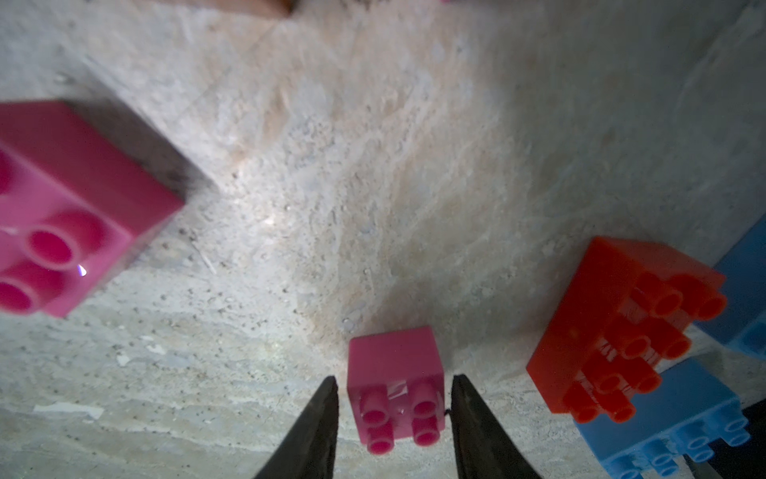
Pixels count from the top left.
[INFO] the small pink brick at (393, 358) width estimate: 3.0 centimetres
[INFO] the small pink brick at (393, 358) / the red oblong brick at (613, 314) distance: 7.0 centimetres
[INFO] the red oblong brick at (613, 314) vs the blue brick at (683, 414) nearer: the red oblong brick
